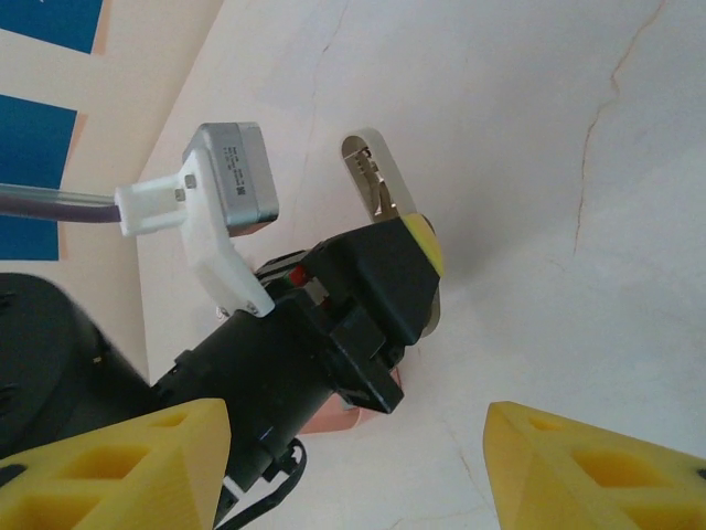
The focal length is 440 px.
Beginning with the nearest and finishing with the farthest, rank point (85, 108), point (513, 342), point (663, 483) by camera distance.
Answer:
point (663, 483) → point (513, 342) → point (85, 108)

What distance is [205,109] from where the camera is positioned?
1.998 ft

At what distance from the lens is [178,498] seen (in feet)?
0.23

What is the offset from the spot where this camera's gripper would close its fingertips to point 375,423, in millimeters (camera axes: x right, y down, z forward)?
(17, 87, 235)

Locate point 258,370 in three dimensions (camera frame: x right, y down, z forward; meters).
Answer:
(-0.035, 0.040, 0.165)

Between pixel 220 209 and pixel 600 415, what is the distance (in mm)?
199

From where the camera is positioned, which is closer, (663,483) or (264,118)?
(663,483)

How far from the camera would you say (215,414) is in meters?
0.09

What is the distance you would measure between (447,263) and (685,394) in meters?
0.14

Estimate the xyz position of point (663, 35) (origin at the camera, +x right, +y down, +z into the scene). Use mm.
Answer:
(138, -101, 190)

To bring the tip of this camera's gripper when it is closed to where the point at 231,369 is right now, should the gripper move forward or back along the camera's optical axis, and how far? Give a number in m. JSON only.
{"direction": "forward", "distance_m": 0.069}

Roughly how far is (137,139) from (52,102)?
147 mm

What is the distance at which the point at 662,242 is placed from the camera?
0.19 metres

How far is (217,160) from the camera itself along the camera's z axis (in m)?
0.17

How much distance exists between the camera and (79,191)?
92.1 cm

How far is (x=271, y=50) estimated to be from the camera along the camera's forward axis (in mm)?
466

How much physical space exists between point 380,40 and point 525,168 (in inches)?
6.68

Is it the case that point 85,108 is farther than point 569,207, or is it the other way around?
point 85,108

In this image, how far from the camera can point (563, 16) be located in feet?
0.74

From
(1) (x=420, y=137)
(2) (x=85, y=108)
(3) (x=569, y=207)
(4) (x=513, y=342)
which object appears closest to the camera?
(3) (x=569, y=207)

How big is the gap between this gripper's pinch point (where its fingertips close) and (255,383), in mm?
79

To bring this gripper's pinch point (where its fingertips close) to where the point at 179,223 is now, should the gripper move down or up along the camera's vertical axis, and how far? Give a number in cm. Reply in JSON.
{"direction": "up", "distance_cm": 5.2}

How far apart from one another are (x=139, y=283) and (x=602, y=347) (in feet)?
2.83

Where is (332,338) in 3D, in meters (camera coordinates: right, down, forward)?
(-0.007, 0.027, 0.158)

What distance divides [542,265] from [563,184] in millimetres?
43

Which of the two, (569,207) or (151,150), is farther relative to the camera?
(151,150)

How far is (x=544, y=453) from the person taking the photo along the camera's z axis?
6.7 cm
